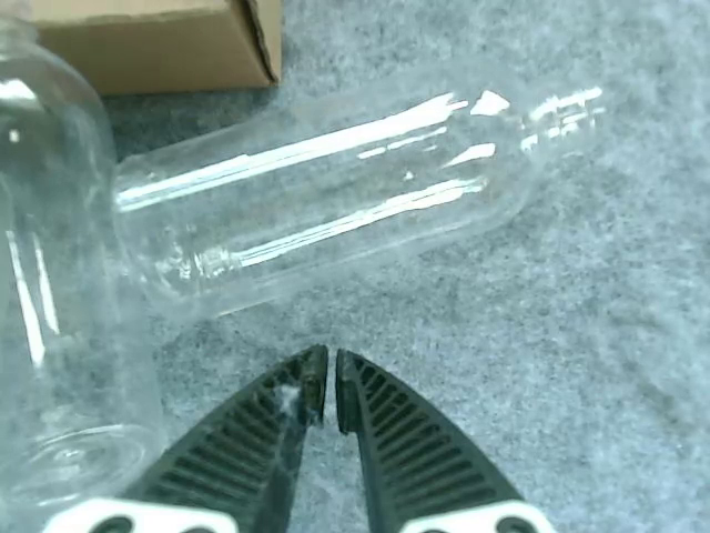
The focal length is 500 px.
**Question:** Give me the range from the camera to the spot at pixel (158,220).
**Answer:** 14.4 centimetres

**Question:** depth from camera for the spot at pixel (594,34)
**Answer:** 14.5 centimetres

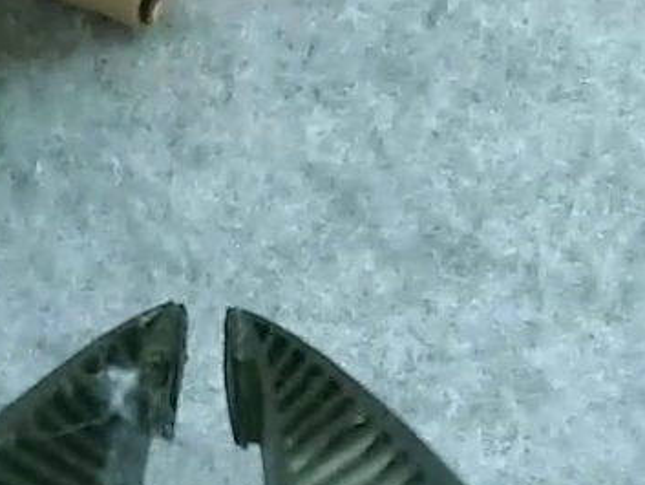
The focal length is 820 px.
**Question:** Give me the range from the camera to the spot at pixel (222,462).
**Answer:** 15.0 centimetres

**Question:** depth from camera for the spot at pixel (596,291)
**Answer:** 17.6 centimetres

